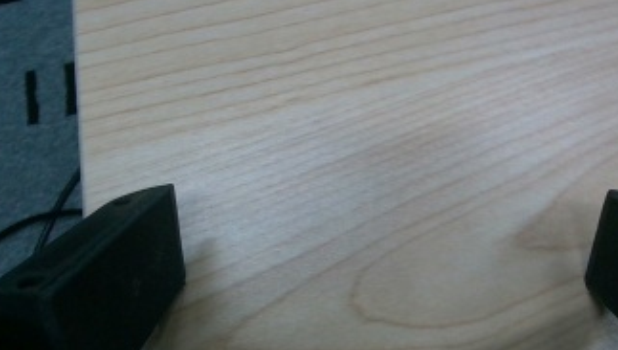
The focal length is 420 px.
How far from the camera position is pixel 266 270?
0.100 meters

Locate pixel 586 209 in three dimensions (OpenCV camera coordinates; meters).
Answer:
(0.071, 0.009, 0.099)

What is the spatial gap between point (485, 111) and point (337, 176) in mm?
46

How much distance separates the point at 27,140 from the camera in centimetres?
89.4

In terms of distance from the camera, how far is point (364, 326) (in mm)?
92

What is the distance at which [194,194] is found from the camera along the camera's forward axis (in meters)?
0.111

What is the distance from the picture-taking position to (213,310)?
97mm

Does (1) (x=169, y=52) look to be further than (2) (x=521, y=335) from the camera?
Yes

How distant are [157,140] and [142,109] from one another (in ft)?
0.040

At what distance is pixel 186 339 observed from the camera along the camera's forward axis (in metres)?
0.094

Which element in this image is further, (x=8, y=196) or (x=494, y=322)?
(x=8, y=196)

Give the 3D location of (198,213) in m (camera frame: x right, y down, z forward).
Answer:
(-0.028, 0.010, 0.108)

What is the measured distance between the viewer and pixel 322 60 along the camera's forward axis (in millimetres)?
128

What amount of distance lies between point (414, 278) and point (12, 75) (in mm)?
1130

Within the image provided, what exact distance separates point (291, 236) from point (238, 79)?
0.171 ft

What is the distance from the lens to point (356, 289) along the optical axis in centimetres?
9.6

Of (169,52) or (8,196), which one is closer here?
(169,52)

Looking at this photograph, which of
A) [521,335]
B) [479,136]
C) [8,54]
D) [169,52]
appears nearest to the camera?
[521,335]

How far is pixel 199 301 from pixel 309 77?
0.069 meters

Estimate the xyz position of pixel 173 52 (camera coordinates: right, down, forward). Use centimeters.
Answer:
(-4.1, -3.8, 13.3)

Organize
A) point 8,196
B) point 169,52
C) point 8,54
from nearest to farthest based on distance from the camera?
point 169,52 < point 8,196 < point 8,54

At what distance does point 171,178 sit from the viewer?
0.113 metres

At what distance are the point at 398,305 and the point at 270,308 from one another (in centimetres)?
3.0
